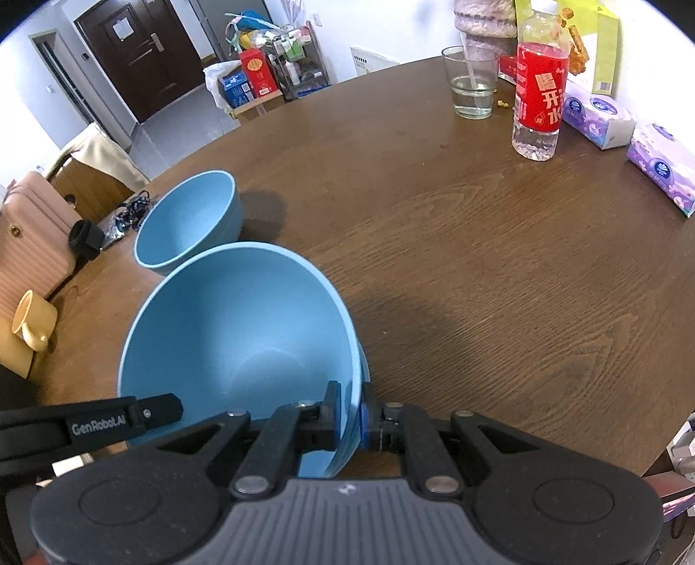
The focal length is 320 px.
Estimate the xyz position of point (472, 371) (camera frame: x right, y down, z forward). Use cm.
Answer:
(10.3, 4.8, 25.4)

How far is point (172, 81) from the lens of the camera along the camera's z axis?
10.171ft

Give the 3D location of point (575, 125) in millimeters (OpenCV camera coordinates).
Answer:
(361, -300, 354)

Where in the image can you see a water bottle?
(539, 87)

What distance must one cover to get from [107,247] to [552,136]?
0.76 meters

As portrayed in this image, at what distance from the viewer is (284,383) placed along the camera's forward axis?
0.20 metres

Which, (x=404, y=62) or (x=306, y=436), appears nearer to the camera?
(x=306, y=436)

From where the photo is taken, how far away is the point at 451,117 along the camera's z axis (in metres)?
0.42

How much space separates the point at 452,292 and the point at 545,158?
257 mm

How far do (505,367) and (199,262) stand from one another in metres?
0.24

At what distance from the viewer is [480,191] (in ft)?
1.12

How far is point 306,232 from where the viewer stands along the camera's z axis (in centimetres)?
36.8

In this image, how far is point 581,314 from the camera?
24.9 cm

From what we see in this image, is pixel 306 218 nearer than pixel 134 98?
Yes

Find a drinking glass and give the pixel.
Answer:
(471, 85)

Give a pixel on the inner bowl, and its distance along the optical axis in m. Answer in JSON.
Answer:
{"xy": [235, 330], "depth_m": 0.197}

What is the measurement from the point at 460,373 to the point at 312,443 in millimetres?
192

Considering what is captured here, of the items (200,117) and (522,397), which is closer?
(522,397)

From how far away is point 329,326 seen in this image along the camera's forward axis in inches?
6.80

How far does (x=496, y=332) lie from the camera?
0.866 feet

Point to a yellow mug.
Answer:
(33, 322)
